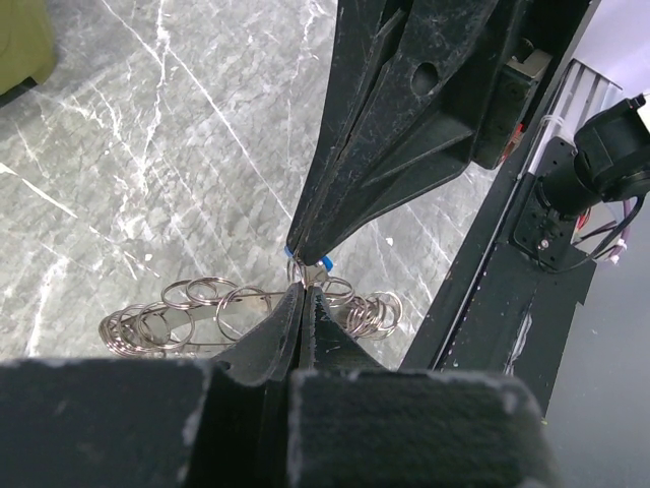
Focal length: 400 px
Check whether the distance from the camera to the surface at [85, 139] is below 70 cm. yes
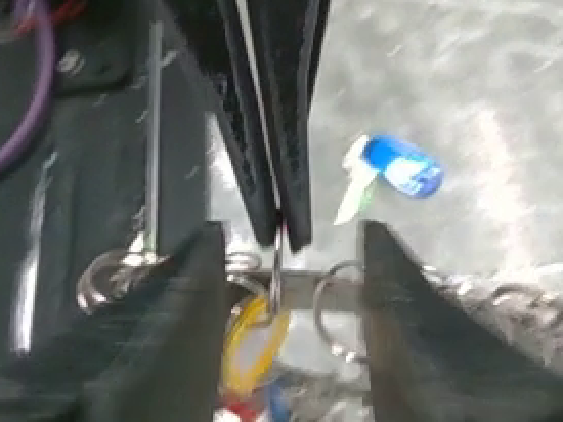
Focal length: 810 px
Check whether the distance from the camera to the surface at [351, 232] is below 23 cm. no
